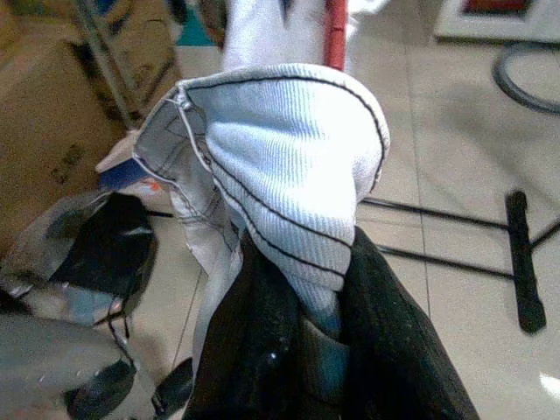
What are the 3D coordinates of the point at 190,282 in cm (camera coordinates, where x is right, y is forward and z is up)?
(-22.7, 87.4, -19.0)

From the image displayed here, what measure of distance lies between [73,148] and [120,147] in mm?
111

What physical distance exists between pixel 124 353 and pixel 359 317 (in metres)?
0.535

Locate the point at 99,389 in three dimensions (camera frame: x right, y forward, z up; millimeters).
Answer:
(-229, 438, -231)

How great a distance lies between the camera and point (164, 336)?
2.652 ft

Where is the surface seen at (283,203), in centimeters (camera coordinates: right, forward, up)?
(0.0, 6.3, 0.0)

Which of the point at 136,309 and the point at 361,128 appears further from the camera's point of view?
the point at 136,309

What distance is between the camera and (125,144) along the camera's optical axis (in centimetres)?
95.2

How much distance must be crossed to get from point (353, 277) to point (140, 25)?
118.7cm

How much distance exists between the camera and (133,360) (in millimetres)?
515

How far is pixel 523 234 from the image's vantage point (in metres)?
0.836

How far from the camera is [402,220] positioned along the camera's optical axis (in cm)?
90.7

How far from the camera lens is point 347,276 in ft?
0.215

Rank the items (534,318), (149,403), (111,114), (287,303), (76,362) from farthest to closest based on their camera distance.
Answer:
(111,114) → (534,318) → (149,403) → (76,362) → (287,303)

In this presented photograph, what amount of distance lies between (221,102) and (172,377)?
764 millimetres

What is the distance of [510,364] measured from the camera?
719mm

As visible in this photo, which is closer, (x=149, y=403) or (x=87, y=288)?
(x=149, y=403)

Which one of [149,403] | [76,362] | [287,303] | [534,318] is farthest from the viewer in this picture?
[534,318]

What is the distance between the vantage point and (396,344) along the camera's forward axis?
0.057 metres

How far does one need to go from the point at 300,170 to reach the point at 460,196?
98.5 centimetres

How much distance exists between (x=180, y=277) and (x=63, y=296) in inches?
10.05

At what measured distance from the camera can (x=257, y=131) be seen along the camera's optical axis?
7.5cm
